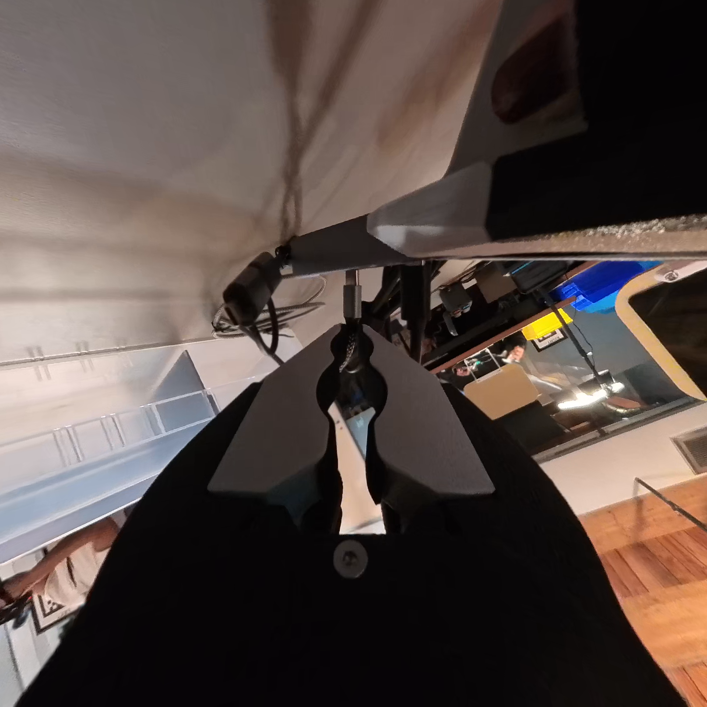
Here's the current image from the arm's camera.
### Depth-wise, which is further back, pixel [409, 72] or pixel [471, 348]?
pixel [471, 348]

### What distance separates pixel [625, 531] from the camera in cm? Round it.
317 cm

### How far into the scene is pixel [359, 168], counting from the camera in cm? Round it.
18 cm

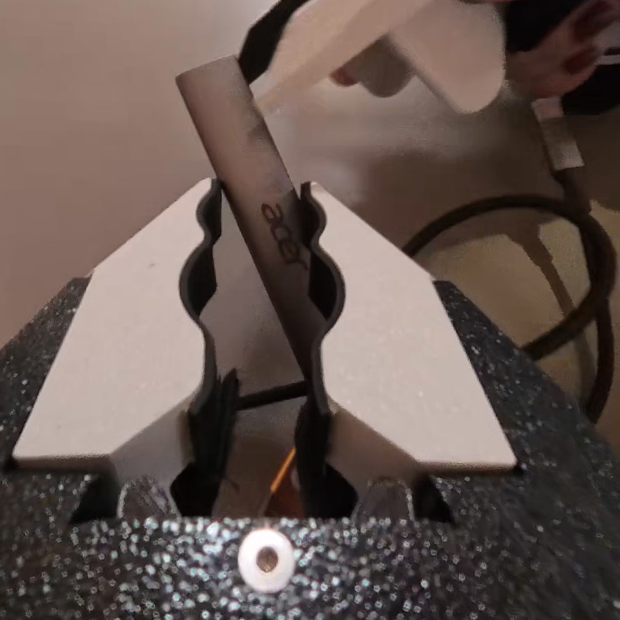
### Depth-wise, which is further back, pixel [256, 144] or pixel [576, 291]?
pixel [576, 291]

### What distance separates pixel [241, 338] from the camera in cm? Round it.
19 cm

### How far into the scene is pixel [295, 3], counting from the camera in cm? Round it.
14 cm

